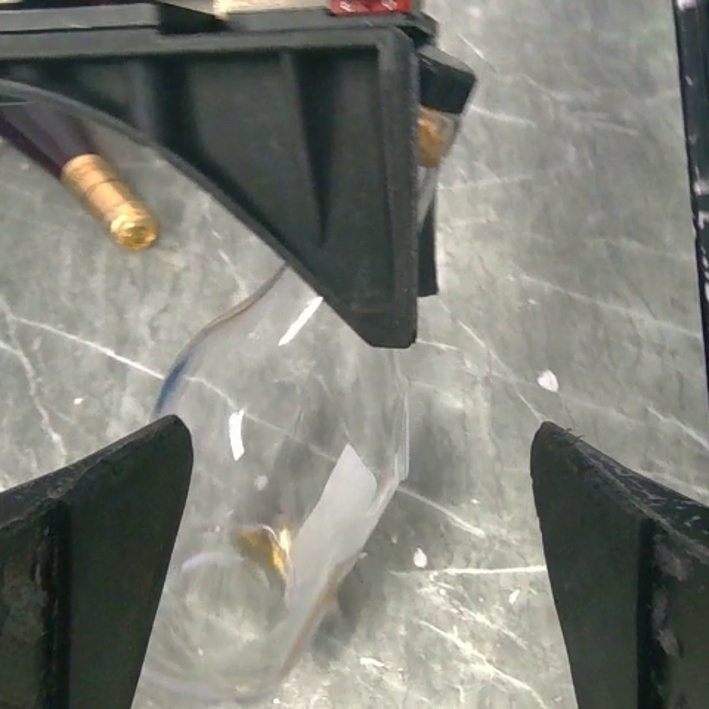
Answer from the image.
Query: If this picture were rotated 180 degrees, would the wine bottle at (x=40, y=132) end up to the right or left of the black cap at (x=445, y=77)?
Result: Right
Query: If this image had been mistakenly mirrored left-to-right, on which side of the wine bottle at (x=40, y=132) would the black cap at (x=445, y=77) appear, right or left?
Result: Left
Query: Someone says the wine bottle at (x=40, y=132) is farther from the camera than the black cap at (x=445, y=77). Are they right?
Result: Yes
